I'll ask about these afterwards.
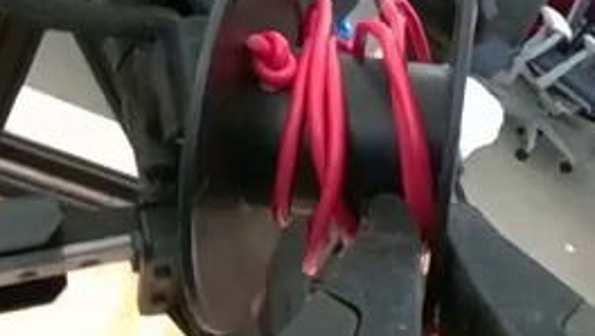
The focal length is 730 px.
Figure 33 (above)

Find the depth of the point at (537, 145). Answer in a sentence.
From the lens, the point at (537, 145) is about 397.9 cm away.
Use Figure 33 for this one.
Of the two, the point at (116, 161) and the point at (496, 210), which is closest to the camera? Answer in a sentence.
Comparing the point at (116, 161) with the point at (496, 210), the nearer to the camera is the point at (116, 161).
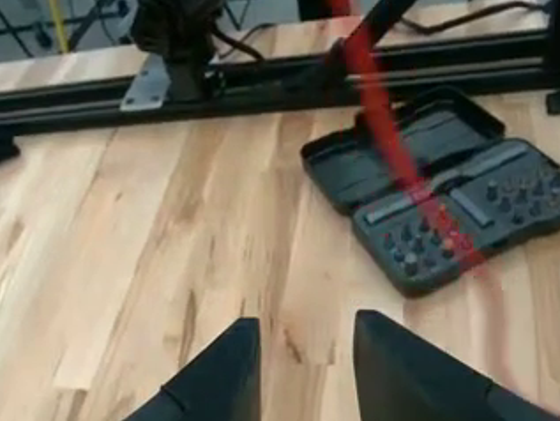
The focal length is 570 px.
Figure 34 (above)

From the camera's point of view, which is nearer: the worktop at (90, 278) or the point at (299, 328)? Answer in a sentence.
Between the worktop at (90, 278) and the point at (299, 328), the one more in the foreground is the point at (299, 328).
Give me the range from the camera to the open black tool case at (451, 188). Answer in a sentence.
The depth of the open black tool case at (451, 188) is 45.1 cm.
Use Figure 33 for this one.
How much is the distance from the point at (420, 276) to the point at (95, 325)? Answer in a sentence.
The distance separating the point at (420, 276) and the point at (95, 325) is roughly 61.2 cm.
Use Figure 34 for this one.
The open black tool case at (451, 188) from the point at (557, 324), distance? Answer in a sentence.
The point at (557, 324) lies at a distance from the open black tool case at (451, 188) of about 12.7 cm.
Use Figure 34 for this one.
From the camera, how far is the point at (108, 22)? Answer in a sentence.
The point at (108, 22) lies at roughly 266.2 cm from the camera.
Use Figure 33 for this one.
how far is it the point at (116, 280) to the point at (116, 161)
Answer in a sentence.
A straight line from the point at (116, 280) to the point at (116, 161) would be 17.2 cm long.
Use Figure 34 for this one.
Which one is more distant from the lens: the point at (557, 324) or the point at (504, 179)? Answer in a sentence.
When the point at (557, 324) and the point at (504, 179) are compared by camera distance, the farther is the point at (504, 179).
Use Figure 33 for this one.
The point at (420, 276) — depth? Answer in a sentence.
The camera sees the point at (420, 276) at a depth of 7.9 cm.
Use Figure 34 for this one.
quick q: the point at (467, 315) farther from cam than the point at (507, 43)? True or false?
False.
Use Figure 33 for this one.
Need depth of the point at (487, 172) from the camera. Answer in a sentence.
From where the picture was taken, the point at (487, 172) is about 337.3 cm away.
